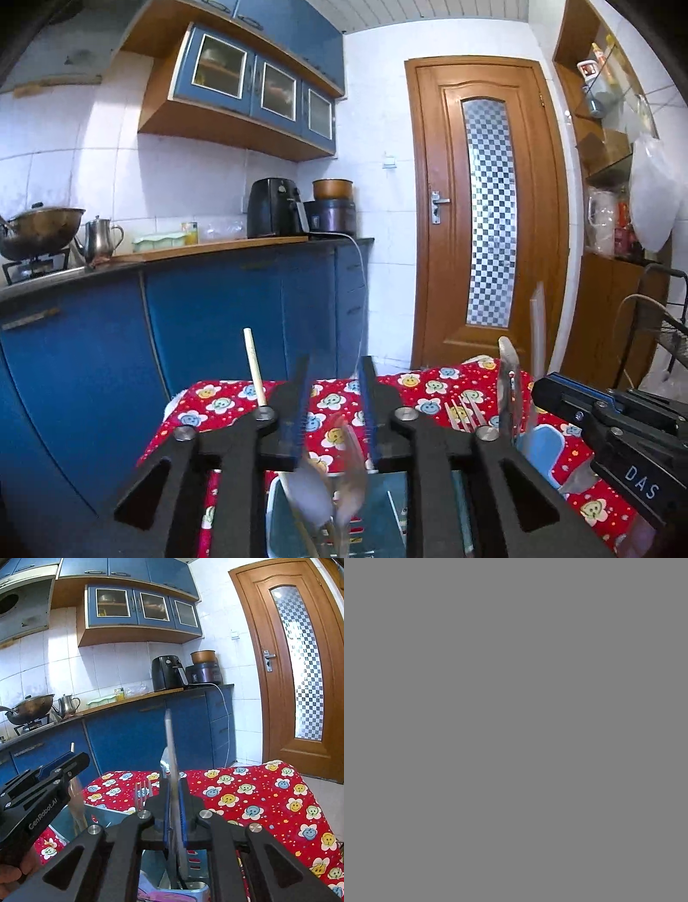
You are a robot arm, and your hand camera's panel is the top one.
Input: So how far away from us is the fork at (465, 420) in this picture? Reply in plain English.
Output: The fork at (465, 420) is at a depth of 28.7 cm.
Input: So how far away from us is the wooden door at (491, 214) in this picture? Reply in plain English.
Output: The wooden door at (491, 214) is at a depth of 118.6 cm.
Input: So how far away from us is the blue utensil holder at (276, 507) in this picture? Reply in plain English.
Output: The blue utensil holder at (276, 507) is at a depth of 10.0 cm.
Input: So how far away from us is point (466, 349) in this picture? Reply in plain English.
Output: Point (466, 349) is at a depth of 136.2 cm.
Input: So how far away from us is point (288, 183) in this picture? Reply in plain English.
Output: Point (288, 183) is at a depth of 113.0 cm.
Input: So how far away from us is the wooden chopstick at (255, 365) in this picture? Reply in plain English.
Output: The wooden chopstick at (255, 365) is at a depth of 14.3 cm.
